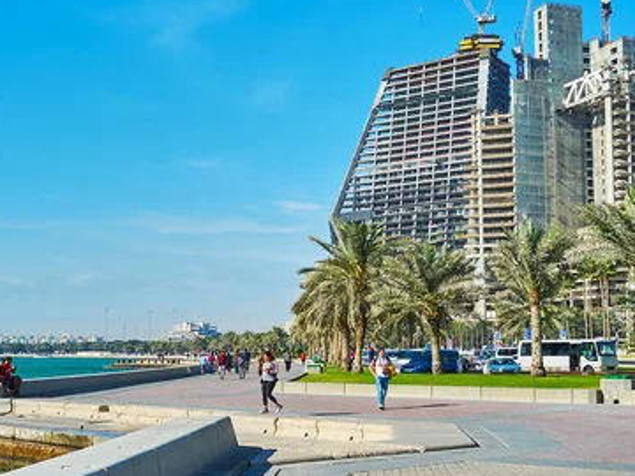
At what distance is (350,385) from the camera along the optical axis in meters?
34.0

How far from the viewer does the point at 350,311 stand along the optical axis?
50.8 meters

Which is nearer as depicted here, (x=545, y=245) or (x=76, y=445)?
(x=76, y=445)

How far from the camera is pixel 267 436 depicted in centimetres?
1864

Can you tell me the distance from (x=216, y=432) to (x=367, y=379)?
92.2 ft

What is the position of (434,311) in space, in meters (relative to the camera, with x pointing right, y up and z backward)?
(6.07, -3.81, -46.34)

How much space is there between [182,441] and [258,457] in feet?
11.5

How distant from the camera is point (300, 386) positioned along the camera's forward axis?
3626cm

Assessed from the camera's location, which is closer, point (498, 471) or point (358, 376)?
point (498, 471)

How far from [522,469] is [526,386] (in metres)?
18.6

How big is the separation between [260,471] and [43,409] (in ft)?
56.6

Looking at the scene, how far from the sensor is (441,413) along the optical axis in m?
23.7

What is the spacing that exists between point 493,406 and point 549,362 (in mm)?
28346

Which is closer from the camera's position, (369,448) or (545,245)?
(369,448)

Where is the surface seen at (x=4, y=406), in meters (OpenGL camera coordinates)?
(-10.40, -5.60, -29.21)

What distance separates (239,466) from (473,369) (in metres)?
54.1

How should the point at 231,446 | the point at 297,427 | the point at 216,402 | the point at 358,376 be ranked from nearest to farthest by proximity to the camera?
the point at 231,446 → the point at 297,427 → the point at 216,402 → the point at 358,376

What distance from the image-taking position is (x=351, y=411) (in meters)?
24.2

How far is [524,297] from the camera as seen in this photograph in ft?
164

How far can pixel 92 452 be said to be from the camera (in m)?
8.84

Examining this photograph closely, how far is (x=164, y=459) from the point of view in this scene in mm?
9763

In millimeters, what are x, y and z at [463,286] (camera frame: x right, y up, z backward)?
(7542, -2533, -46504)

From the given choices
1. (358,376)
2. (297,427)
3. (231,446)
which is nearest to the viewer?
(231,446)
